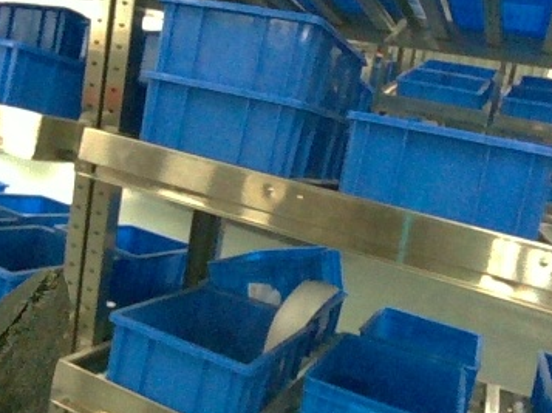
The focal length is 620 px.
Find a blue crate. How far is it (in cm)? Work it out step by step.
Pixel: (456, 175)
Endpoints: (347, 154), (547, 194)
Size in pixels = √((547 - 347)² + (194 - 154)²) = 204 px
Physical size ≈ 33.8 cm
Depth = focal length · physical size / size in pixels = 620 · 33.8 / 204 = 102.7 cm
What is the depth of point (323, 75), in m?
1.263
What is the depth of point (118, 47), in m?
1.433
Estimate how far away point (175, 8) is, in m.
1.263
